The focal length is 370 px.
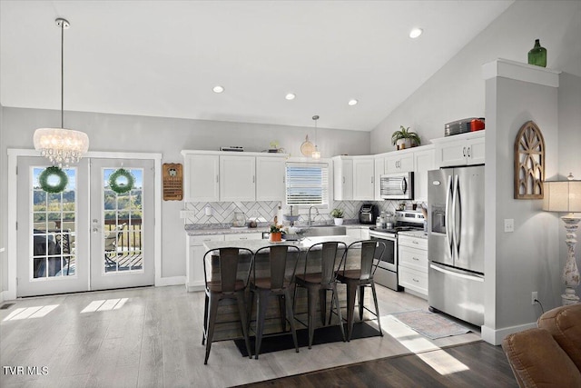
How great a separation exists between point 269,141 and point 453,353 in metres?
4.50

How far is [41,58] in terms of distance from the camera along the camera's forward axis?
15.0ft

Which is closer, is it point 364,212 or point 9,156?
point 9,156

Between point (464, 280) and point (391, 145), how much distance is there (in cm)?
325

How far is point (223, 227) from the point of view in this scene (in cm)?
629

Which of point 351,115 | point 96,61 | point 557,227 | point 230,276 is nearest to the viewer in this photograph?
point 230,276

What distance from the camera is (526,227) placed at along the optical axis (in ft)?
12.3

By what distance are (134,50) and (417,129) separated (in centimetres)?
437

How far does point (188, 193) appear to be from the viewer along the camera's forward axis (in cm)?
585

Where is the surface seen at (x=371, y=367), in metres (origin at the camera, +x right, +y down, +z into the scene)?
(0.70, 1.49, 3.18)

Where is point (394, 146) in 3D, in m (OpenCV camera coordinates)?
(1.86, -0.85, 6.66)

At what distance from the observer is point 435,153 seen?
494 centimetres

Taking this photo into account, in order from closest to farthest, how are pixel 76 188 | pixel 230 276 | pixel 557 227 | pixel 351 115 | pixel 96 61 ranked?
pixel 230 276 < pixel 557 227 < pixel 96 61 < pixel 76 188 < pixel 351 115

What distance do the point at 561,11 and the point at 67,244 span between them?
6.98 metres

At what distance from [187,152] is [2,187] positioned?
2.58m

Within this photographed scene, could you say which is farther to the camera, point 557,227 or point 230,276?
point 557,227

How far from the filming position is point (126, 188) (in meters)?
5.80

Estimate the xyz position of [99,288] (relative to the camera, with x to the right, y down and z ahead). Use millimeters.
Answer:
(-2952, 1459, 5738)

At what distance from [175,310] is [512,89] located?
4603 millimetres

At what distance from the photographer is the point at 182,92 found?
555 centimetres

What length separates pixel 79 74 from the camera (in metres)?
4.89

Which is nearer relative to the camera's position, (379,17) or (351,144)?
(379,17)

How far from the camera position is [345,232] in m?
6.60
